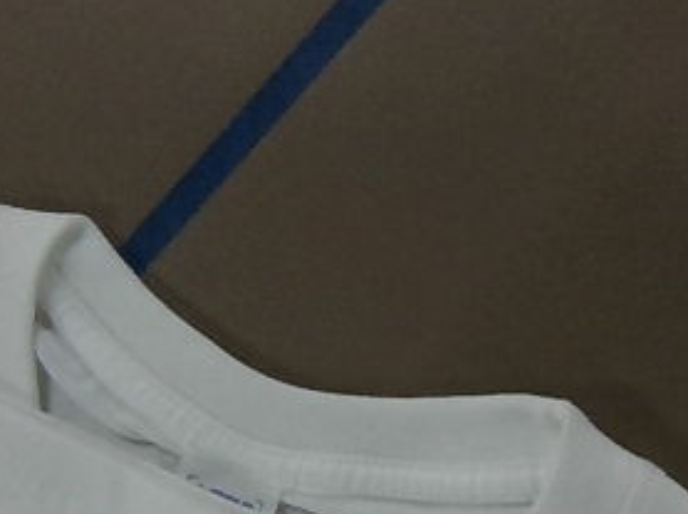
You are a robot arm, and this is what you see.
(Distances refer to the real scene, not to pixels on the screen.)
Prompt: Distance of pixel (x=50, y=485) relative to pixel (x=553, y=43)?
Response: About 18.3cm, straight-line.

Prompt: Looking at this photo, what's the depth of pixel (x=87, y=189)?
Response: 33.1cm.

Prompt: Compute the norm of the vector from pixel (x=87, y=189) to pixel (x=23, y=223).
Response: 2.0cm

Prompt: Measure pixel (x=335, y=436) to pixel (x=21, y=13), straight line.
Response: About 15.3cm apart.

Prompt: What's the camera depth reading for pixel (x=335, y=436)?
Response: Around 30.3cm.

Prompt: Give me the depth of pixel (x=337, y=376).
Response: It's about 30.9cm away.

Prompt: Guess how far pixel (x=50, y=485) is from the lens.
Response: It's roughly 32.4cm from the lens.

